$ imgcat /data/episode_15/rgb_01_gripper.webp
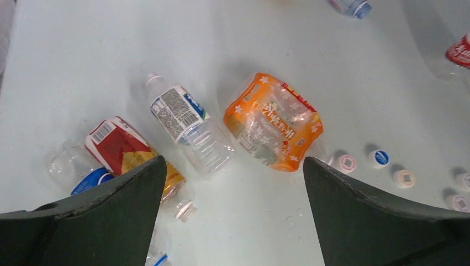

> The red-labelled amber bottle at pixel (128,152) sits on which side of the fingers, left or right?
Left
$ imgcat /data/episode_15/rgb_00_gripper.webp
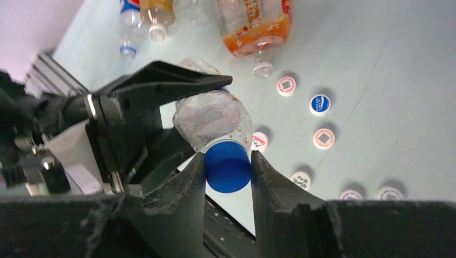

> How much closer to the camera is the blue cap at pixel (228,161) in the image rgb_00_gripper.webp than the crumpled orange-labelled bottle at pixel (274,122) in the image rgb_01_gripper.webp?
24.5 cm
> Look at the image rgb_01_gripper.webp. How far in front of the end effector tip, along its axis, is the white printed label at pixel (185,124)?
14.5 cm
